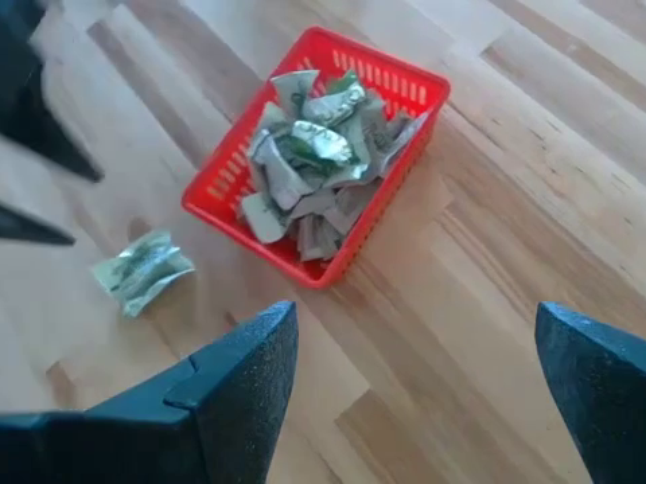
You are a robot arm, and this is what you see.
### Estimate the camera's range to the red basket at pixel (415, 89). Give it in cm. A rough figure will do. Reply in plain English.
That's 29 cm.

### Estimate the camera's range to the smaller wrapper at pixel (136, 274). Give it in cm. A rough figure will do. Reply in plain English.
That's 32 cm.

### Given the wrist camera frame, should the end effector be moved up or down to point directly at the red basket? Reply in plain English.
The answer is up.

### Give the horizontal offset in the image from the fingertips to the smaller wrapper at pixel (136, 274). Give it in cm. A rough figure will do. Reply in plain English.
19 cm left, more or less.

